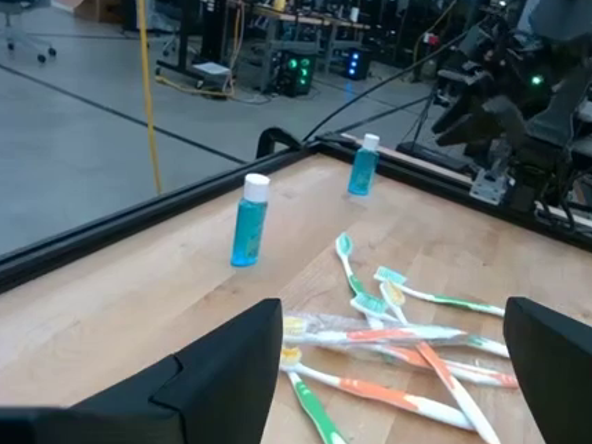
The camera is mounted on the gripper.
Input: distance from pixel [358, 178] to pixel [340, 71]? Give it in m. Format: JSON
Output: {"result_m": 5.26}
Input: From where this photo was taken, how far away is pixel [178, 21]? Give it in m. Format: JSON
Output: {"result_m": 5.34}
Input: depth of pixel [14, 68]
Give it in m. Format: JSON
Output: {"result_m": 3.98}
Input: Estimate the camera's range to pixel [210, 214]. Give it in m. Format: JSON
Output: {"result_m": 0.54}
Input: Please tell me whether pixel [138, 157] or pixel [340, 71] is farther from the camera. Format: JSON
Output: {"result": "pixel [340, 71]"}
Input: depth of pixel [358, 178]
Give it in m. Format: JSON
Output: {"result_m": 0.68}
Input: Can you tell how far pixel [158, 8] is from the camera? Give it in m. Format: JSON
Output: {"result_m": 5.50}
